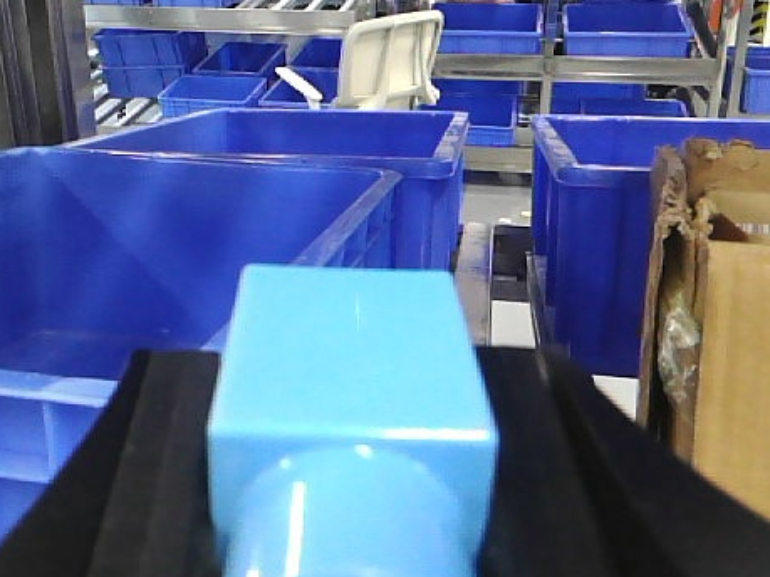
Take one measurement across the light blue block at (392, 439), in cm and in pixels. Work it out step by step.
Real size ≈ 3.0 cm
Endpoints: (210, 439), (495, 439)
Apparent size = 495 - 210 = 285 px
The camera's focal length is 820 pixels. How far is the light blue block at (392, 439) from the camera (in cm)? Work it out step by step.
Depth = focal length × real size / apparent size = 820 × 3.0 / 285 = 8.6 cm
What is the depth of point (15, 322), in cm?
67.0
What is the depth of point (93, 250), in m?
0.688
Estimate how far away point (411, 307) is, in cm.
11.0
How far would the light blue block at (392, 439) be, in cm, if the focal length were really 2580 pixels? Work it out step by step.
Depth = focal length × real size / apparent size = 2580 × 3.0 / 285 = 27.2 cm
